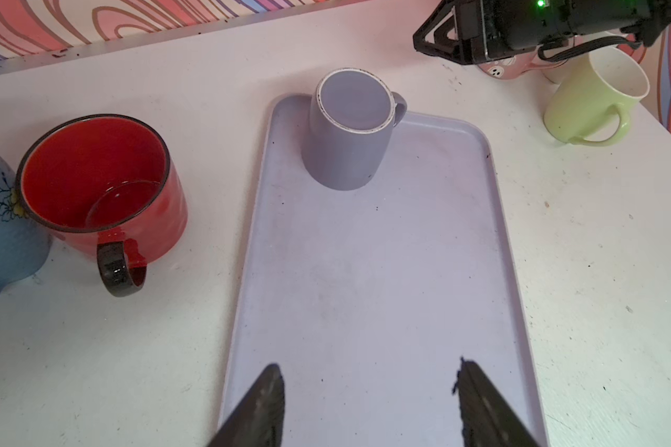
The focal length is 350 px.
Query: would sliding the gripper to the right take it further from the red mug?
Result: yes
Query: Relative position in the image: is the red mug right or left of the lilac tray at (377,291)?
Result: left
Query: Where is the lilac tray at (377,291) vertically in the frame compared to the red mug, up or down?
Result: down
